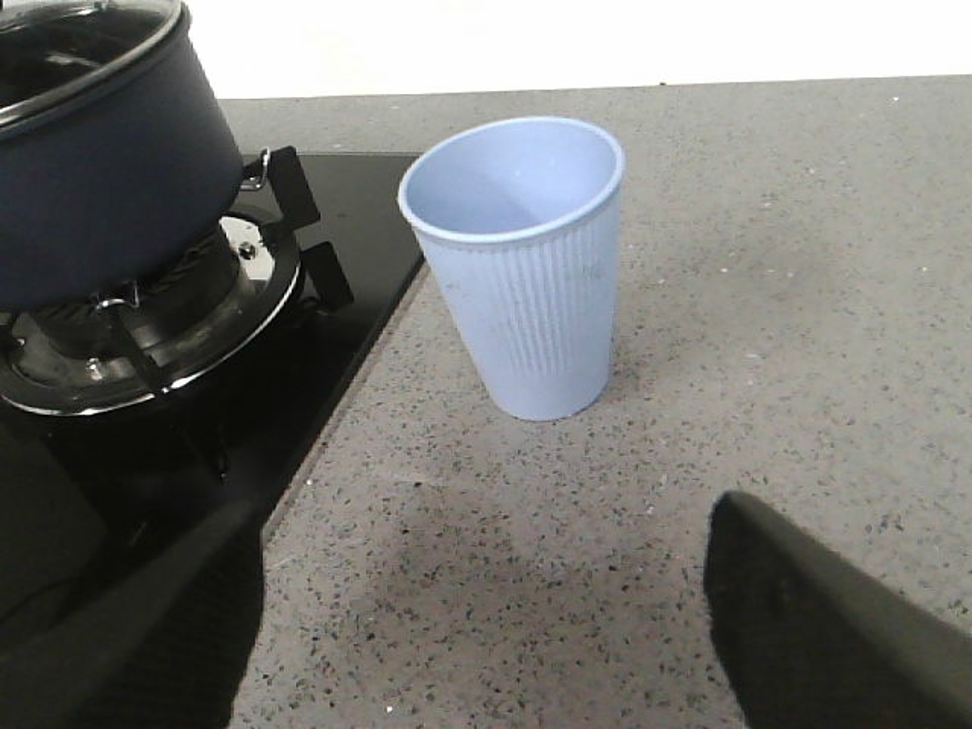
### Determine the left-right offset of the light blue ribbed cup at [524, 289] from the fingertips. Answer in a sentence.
In the left-right direction, the light blue ribbed cup at [524, 289] is displaced from the claw by 0.013 metres right.

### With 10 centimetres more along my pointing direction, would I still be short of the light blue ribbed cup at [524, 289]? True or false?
True.

